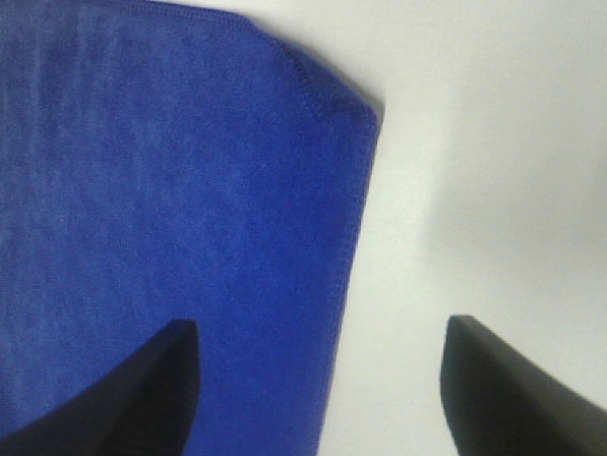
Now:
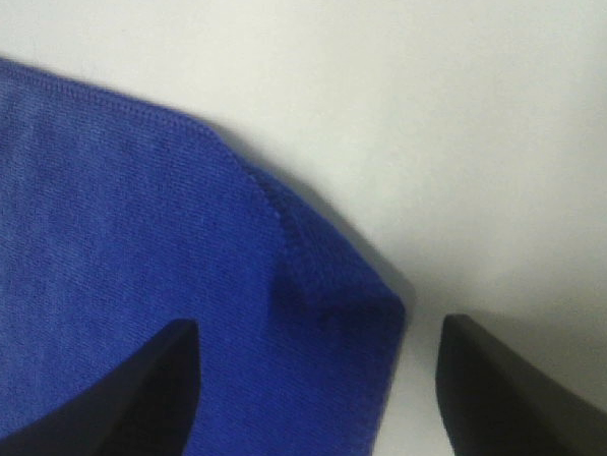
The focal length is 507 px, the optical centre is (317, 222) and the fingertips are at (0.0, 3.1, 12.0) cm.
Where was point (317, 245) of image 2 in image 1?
[318, 78]
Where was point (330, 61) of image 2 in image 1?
out of view
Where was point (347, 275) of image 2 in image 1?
[336, 93]
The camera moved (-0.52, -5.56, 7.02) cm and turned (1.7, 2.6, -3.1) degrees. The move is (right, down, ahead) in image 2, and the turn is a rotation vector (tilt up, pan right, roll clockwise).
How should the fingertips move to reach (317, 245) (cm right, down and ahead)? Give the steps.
Match in image 1: (318, 78)
Lens distortion: small
Corrected for the turn = (318, 78) rotated by (-1.7, -2.6, 3.1) degrees = (302, 94)
Shift in y = 94 - 245 = -151 px
Pixels from centre = 94 - 222 = -128 px
Depth = (focal length * move down - pixels from centre * move ahead) / shift = (507 * (-5.56) - (-128) * 7.02) / (-151) = (-2818.92 - (-898.56)) / (-151) = -1920.36 / (-151) = 12.7 cm
Right of the camera = (x - centre x) * depth / focal length = (317 - 317) * 12.7 / 507 = 0.0 cm
Down from the camera = (y - centre y) * depth / focal length = (245 - 222) * 12.7 / 507 = 0.6 cm
Offset = (right, down, depth) - fingertips = (0.0, 0.6, 12.7) - (0.0, 3.1, 12.0) = (0.0, -2.5, 0.7) cm
If I closed now, would that point be between the fingertips? no
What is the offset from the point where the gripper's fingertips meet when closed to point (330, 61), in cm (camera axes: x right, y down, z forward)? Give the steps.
Match in image 1: out of view, so can't triangulate
Depth by eye ≈ 13.8 cm
Right of the camera = (x - centre x) * depth / focal length = (330 - 317) * 13.8 / 507 = 0.4 cm
Down from the camera = (y - centre y) * depth / focal length = (61 - 222) * 13.8 / 507 = -4.4 cm
Offset = (right, down, depth) - fingertips = (0.4, -4.4, 13.8) - (0.0, 3.1, 12.0) = (0.4, -7.5, 1.8) cm
If I closed now, would that point be between the fingertips? no
